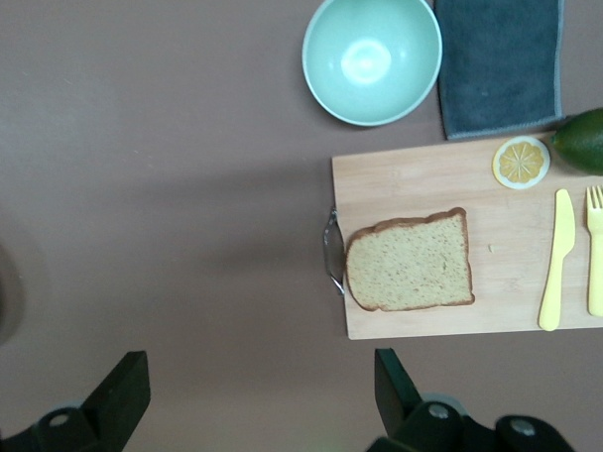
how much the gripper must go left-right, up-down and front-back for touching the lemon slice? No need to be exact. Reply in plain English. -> The fingertips need to go 0.27 metres to the right, 0.09 metres up and 0.26 metres forward.
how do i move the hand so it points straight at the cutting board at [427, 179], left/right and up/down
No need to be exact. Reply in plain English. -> The move is 0.17 metres to the right and 0.07 metres up.
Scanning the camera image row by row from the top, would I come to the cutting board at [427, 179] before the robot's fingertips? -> Yes.
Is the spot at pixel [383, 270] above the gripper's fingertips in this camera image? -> Yes.
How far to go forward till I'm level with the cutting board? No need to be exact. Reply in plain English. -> That'd be 0.28 metres.
